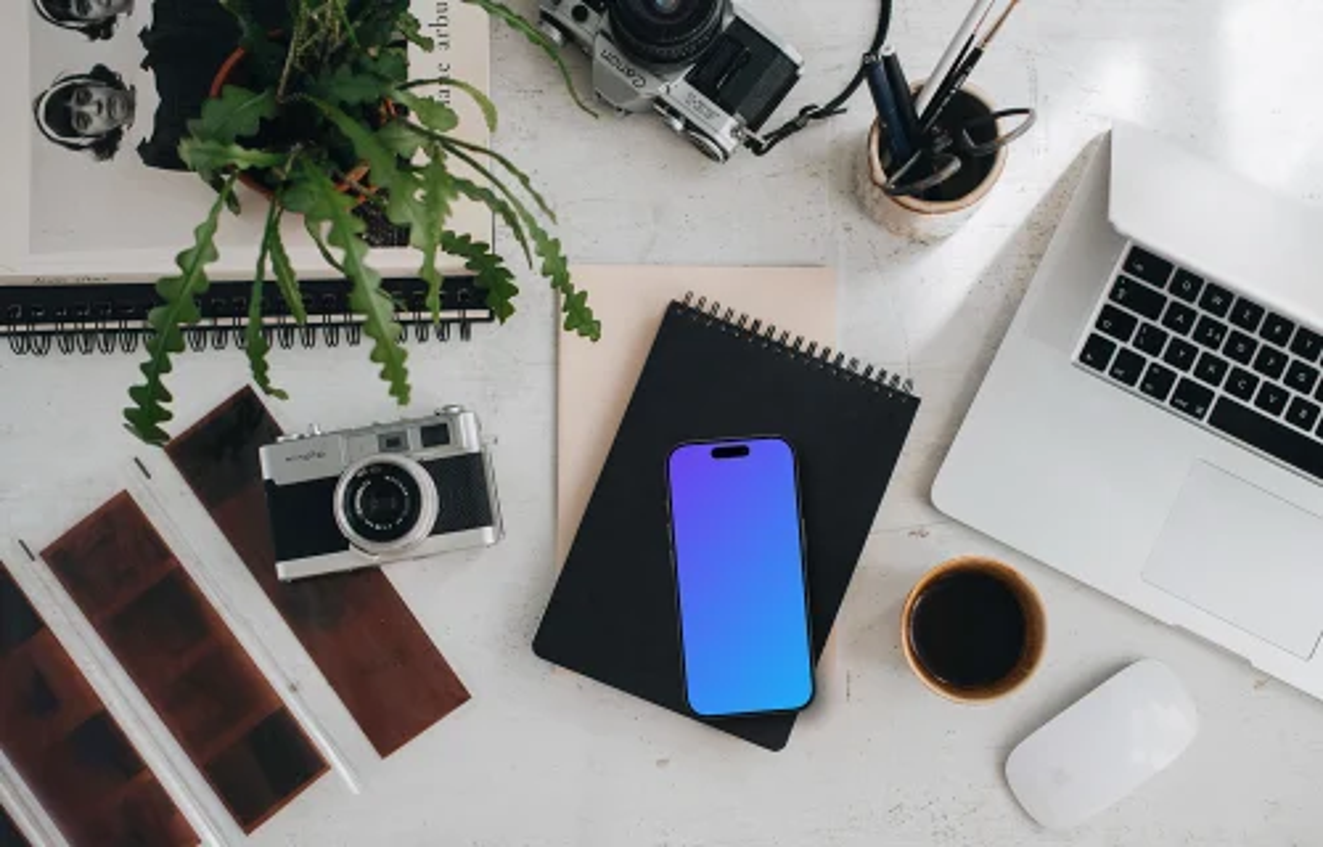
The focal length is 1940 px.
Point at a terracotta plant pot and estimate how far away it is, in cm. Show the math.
Position in the image: (250, 178)
Opposite edges: (213, 80), (374, 189)
Size in the image = √((374 − 213)² + (189 − 80)²) = 194 px
Physical size ≈ 9.8 cm
Depth = focal length × physical size ÷ size in the image = 1940 × 9.8 ÷ 194 = 98.0 cm
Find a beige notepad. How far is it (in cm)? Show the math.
Position in the image: (631, 350)
Opposite edges: (556, 461), (832, 271)
Size in the image = √((832 − 556)² + (461 − 271)²) = 335 px
Physical size ≈ 18.8 cm
Depth = focal length × physical size ÷ size in the image = 1940 × 18.8 ÷ 335 = 108.9 cm
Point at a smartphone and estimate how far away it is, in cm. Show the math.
Position in the image: (739, 578)
Opposite edges: (728, 443), (752, 713)
Size in the image = √((752 − 728)² + (713 − 443)²) = 271 px
Physical size ≈ 15.1 cm
Depth = focal length × physical size ÷ size in the image = 1940 × 15.1 ÷ 271 = 108.1 cm
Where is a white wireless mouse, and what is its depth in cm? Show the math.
Position in the image: (1104, 745)
Opposite edges: (1020, 803), (1184, 689)
Size in the image = √((1184 − 1020)² + (803 − 689)²) = 200 px
Physical size ≈ 11.0 cm
Depth = focal length × physical size ÷ size in the image = 1940 × 11.0 ÷ 200 = 106.7 cm
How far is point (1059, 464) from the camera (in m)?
1.065
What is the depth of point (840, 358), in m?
1.080
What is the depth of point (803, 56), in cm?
109.1
